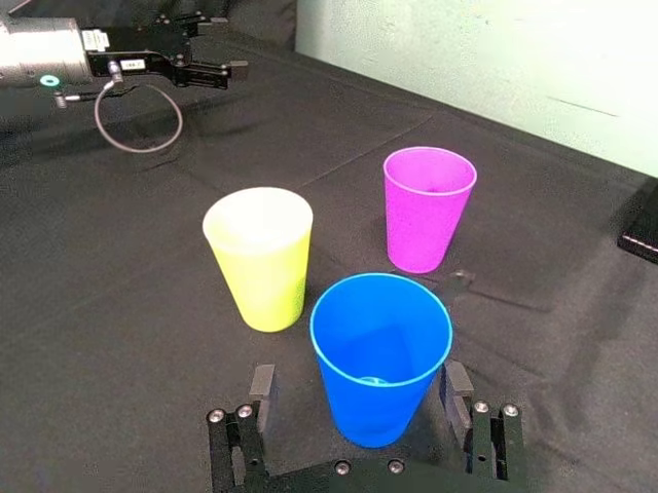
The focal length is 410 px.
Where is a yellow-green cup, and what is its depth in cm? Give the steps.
Position in the image: (257, 230)
Edge pixels: (247, 324), (261, 187)
Size in the image = sqrt((261 - 247)^2 + (324 - 187)^2) = 138 px
Real size: about 9.4 cm
Distance = focal length * real size / size in the image = 410 * 9.4 / 138 = 27.9 cm
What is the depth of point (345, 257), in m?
0.33
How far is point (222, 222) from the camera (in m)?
0.25
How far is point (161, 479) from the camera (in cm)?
20.8
